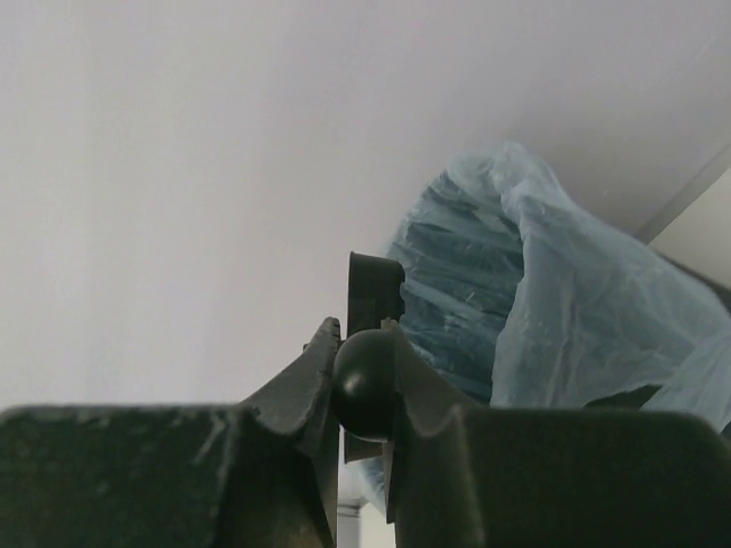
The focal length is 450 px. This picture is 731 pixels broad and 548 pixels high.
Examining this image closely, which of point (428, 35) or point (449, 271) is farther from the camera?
point (449, 271)

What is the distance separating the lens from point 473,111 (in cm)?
39.1

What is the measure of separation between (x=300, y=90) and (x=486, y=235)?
0.199 meters

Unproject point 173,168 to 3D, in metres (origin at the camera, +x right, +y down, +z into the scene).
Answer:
(-0.187, -0.105, 0.427)

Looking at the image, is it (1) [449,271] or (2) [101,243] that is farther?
(2) [101,243]

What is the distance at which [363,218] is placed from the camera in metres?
0.467

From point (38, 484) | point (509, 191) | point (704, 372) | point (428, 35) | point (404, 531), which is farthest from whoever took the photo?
point (428, 35)

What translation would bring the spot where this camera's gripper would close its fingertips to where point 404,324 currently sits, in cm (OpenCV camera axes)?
(3.6, 2.6, 25.6)

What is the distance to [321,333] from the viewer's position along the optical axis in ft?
0.421

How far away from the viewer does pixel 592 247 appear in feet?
0.652

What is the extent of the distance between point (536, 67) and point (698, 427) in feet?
1.305

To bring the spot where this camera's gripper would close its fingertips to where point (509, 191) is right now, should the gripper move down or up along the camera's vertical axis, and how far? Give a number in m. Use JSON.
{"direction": "up", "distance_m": 0.061}

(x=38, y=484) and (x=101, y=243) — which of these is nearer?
(x=38, y=484)

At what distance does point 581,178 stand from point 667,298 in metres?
0.273

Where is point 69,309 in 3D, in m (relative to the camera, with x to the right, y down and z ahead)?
(-0.376, 0.042, 0.555)

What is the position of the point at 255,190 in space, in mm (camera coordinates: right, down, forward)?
(-112, -87, 443)

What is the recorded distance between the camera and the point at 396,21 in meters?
0.342

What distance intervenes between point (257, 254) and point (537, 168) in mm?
348

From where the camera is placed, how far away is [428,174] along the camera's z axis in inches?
17.05

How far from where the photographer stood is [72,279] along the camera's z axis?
0.520 m

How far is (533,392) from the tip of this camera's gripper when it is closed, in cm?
10.9

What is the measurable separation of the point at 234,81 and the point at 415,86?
153 mm

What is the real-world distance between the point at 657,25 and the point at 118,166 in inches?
19.05

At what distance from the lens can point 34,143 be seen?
0.408m

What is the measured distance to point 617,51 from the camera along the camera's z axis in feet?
1.182

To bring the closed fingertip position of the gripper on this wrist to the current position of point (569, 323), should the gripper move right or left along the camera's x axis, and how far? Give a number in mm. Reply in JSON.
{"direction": "right", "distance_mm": 94}

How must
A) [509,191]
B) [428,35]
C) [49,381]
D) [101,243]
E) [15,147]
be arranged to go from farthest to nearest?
[49,381] > [101,243] > [15,147] > [428,35] > [509,191]
